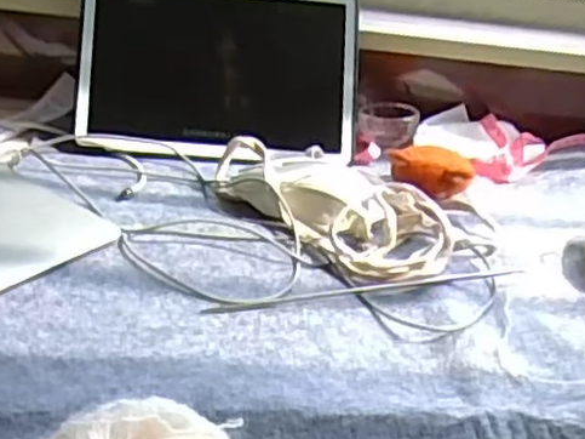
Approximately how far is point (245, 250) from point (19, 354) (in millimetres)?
183

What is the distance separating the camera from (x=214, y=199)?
0.627 metres

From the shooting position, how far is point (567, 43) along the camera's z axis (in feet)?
2.659

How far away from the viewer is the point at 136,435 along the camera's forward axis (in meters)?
0.330

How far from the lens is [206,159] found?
0.676 metres

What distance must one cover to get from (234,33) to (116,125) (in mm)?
130

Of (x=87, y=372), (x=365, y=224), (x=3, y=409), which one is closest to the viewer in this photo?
(x=3, y=409)

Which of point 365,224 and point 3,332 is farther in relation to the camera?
point 365,224

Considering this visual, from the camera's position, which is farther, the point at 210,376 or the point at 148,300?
the point at 148,300

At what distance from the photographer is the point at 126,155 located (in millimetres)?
678

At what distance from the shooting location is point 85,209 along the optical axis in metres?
0.568

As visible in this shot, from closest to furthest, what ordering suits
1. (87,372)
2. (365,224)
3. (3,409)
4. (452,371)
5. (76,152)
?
(3,409) < (87,372) < (452,371) < (365,224) < (76,152)

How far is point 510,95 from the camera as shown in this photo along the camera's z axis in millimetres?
886

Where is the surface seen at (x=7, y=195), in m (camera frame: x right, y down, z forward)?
(-0.204, -0.017, 0.566)

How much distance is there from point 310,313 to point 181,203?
0.521ft

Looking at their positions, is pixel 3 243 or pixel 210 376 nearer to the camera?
pixel 210 376

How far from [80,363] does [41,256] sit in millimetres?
105

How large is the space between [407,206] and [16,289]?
0.287 m

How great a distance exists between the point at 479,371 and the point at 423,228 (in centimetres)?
14.8

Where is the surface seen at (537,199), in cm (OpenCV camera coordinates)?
(21.2, -1.7, 71.1)

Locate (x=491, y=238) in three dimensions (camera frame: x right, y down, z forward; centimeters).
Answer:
(14.9, 1.4, 61.3)

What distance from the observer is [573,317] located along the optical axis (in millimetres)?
547

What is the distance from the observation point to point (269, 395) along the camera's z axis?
412 millimetres
